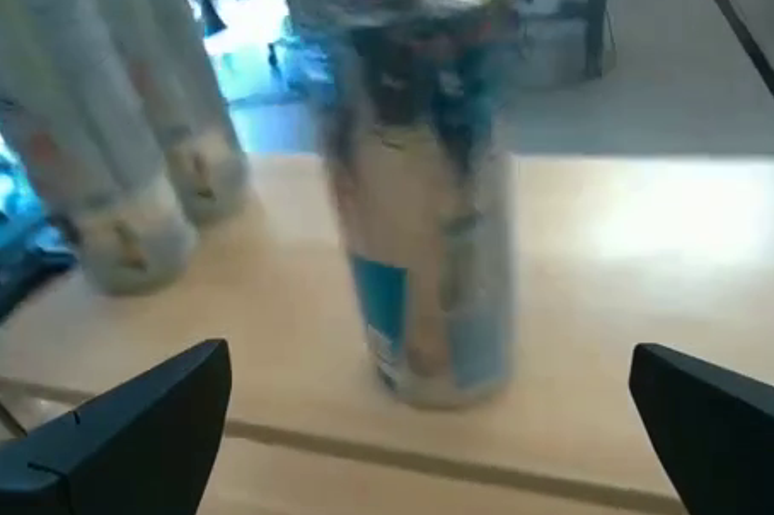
- Find the gripper displacement, left-right and up-down in the camera view, that aligns it with the canned beverage seen at (403, 34). [cm]
- 0.9 centimeters to the left and 6.0 centimeters up
- In gripper-forward terms, how far away is the canned beverage seen at (403, 34) from the tips? [cm]
- About 2.6 centimeters
